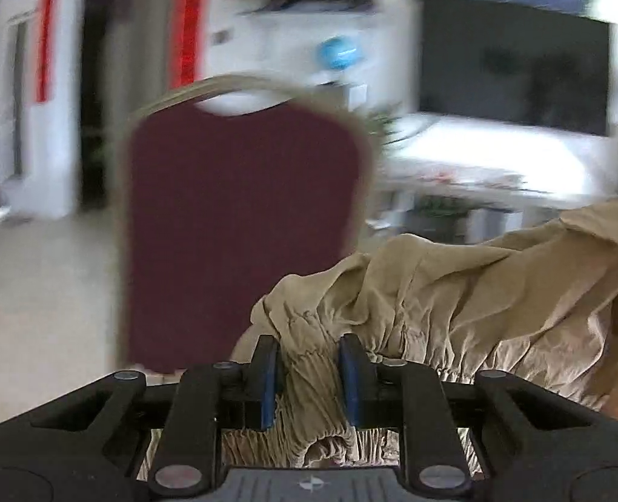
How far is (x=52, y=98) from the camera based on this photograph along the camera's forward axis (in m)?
2.958

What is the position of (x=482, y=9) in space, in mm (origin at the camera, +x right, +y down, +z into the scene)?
(913, -1270, 2027)

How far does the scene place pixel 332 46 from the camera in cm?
220.0

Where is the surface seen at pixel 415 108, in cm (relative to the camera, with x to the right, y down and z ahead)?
(56.8, -75.6, 229.4)

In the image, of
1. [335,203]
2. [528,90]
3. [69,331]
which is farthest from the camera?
[528,90]

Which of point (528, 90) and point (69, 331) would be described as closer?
point (69, 331)

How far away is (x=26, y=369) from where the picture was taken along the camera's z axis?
1327 millimetres

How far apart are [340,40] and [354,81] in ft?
0.809

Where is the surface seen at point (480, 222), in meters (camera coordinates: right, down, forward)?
(0.876, -0.144, 2.208)

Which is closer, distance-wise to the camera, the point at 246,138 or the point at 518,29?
the point at 246,138

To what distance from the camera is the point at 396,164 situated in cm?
239.6

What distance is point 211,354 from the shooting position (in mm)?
616

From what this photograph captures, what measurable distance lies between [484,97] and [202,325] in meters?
2.100

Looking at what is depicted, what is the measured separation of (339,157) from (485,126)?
2.009m

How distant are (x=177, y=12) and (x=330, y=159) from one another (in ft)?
8.280

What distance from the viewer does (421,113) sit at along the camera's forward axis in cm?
229.2

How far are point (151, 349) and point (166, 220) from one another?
0.194 metres

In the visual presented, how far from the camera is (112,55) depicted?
2990mm

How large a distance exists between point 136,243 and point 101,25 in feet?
10.372

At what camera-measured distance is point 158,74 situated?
9.611 ft

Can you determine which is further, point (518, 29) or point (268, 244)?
point (518, 29)

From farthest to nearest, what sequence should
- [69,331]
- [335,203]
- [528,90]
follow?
1. [528,90]
2. [69,331]
3. [335,203]

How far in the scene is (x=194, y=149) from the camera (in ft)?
1.975
